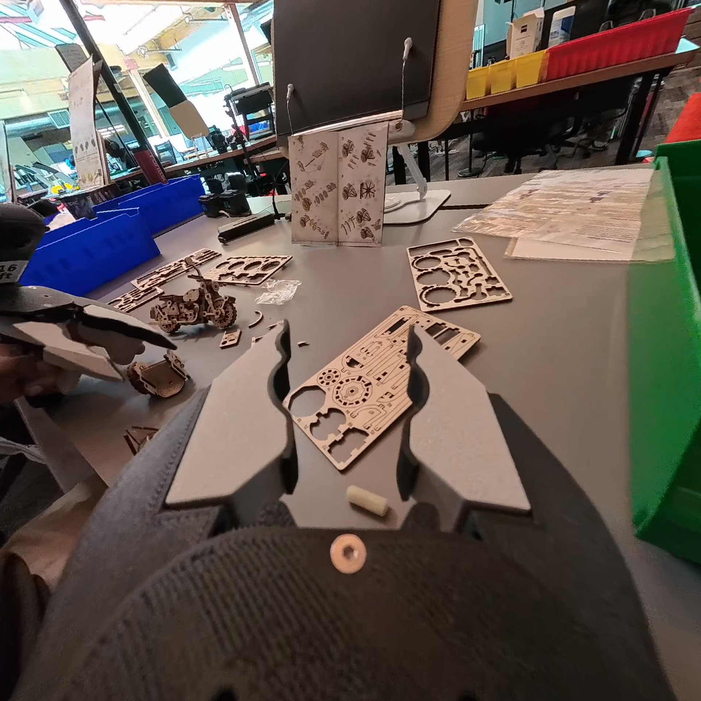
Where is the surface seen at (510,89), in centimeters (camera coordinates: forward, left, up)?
(132.0, -72.0, 117.1)

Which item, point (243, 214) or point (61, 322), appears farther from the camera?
point (243, 214)

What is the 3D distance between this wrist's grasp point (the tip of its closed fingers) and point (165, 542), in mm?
115

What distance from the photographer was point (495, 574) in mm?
48

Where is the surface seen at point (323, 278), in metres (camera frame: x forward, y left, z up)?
(0.425, 0.039, 0.104)

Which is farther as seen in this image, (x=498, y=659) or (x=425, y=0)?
(x=425, y=0)

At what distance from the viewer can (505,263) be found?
0.349 m

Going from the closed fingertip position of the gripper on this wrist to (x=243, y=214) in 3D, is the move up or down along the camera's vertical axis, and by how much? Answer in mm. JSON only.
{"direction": "up", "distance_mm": 378}

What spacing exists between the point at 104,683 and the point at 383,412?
0.640ft

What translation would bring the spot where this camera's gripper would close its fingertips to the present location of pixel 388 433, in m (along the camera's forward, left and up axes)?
(0.061, -0.027, -0.074)

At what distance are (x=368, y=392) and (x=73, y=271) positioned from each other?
686 mm

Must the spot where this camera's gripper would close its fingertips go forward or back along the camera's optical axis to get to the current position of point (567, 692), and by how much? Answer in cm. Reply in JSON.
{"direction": "back", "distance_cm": 11.5}

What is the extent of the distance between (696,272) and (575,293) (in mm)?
100

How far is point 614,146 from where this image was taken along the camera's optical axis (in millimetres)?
2725

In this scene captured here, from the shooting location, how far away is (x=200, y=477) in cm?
6.6

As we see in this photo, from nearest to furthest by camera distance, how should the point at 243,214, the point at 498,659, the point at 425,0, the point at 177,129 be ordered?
the point at 498,659
the point at 425,0
the point at 243,214
the point at 177,129

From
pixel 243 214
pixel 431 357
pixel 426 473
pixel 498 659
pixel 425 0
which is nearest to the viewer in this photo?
pixel 498 659

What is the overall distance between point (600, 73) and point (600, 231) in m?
1.352

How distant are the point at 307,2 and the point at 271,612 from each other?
694mm

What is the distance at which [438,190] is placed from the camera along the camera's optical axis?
620 mm

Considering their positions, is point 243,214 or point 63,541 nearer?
point 63,541

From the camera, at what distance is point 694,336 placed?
0.335ft

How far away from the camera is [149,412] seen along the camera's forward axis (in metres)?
0.290

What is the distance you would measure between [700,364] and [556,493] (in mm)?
76

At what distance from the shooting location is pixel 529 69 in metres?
1.253

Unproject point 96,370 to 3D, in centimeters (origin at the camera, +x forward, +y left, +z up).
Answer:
(26.5, 22.9, -1.8)

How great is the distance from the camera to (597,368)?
0.215 m
